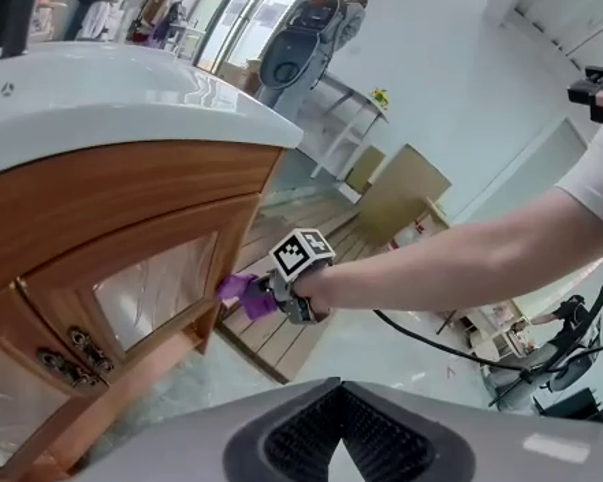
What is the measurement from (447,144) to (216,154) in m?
2.37

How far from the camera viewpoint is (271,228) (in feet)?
3.76

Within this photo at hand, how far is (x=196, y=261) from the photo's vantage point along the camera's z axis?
30.2 centimetres

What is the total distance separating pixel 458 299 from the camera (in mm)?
199

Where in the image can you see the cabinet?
[107, 235]

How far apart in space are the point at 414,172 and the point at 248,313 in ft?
7.25

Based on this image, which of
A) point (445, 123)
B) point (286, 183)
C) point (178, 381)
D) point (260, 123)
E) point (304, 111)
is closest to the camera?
point (260, 123)

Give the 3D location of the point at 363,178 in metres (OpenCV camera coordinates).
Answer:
(0.670, -0.725, 2.253)

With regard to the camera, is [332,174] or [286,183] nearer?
[286,183]

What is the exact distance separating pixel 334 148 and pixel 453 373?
2.26 metres

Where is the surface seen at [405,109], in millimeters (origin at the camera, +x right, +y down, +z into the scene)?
(1001, -1406, 1843)

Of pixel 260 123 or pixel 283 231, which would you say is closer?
pixel 260 123

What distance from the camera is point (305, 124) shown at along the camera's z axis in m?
2.22

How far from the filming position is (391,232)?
7.314ft

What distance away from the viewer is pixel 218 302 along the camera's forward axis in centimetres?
46.4

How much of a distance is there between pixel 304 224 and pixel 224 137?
1.18m

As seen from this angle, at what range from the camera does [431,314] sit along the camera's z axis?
1772mm

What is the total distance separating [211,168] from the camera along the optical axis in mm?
207
